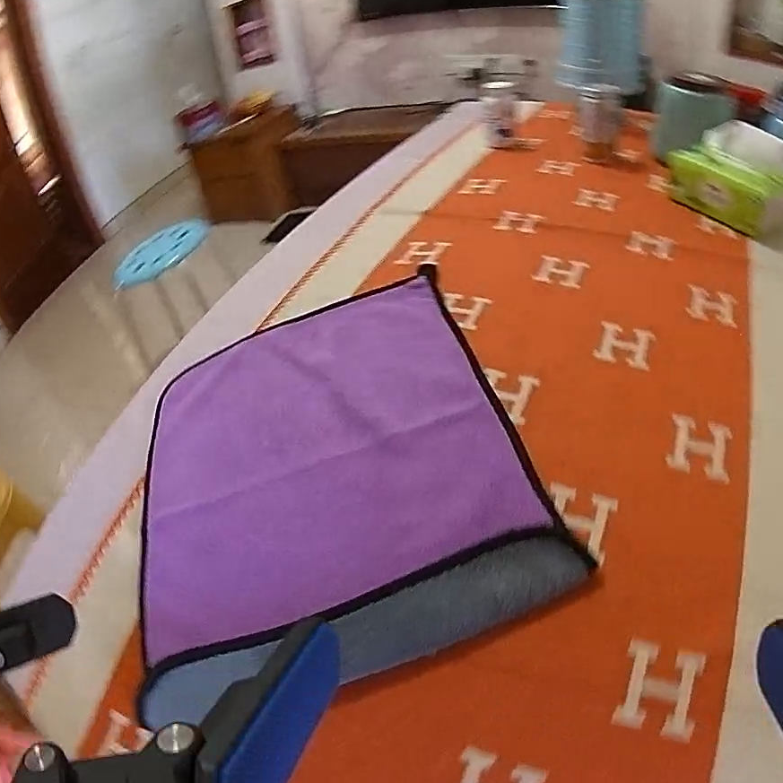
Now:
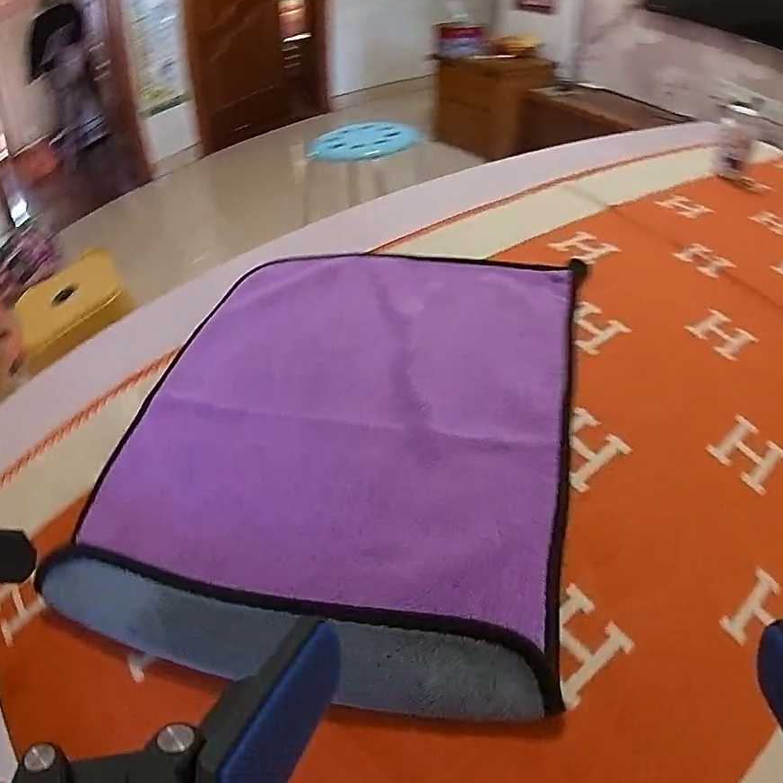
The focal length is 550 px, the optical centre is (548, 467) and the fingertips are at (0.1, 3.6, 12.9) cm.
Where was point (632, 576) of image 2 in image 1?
[590, 460]
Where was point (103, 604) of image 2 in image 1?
[203, 695]
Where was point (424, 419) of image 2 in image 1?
[381, 428]
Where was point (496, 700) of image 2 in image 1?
[551, 579]
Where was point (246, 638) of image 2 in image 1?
[345, 641]
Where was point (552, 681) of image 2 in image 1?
[581, 547]
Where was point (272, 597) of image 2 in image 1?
[345, 604]
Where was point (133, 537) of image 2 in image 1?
[198, 631]
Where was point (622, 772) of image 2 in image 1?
[661, 586]
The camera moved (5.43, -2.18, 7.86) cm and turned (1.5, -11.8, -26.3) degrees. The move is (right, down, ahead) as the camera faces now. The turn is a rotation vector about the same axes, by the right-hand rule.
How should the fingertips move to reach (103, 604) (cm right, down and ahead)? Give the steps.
Match in image 1: (203, 695)
Lens distortion: too large to triangulate
Depth ≈ 21.1 cm
Right of the camera ≈ -23.3 cm
Down from the camera ≈ 7.2 cm
From the fingertips = (right, down, depth) − fingertips = (-23.3, 7.2, 21.1) − (0.1, 3.6, 12.9) = (-23.4, 3.6, 8.2) cm
Between the fingers? no
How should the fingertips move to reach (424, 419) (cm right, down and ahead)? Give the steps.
Match in image 1: (381, 428)
Lens distortion: small
Corrected for the turn = (381, 428) rotated by (-1.5, 11.8, 26.3) degrees = (525, 401)
Shift in x = 525 − 424 = 101 px
Pixels from centre = 525 − 548 = -23 px
Depth = (focal length × move right − pixels from centre × move ahead) ÷ shift = (550 × 5.43 − (-23) × 7.86) ÷ 101 = (2986.5 − (-180.78)) ÷ 101 = 3167.28 ÷ 101 = 31.4 cm
Right of the camera = (x − centre x) × depth ÷ focal length = (424 − 548) × 31.4 ÷ 550 = -7.1 cm
Down from the camera = (y − centre y) × depth ÷ focal length = (419 − 467) × 31.4 ÷ 550 = -2.7 cm
From the fingertips = (right, down, depth) − fingertips = (-7.1, -2.7, 31.4) − (0.1, 3.6, 12.9) = (-7.2, -6.3, 18.5) cm
Between the fingers? no
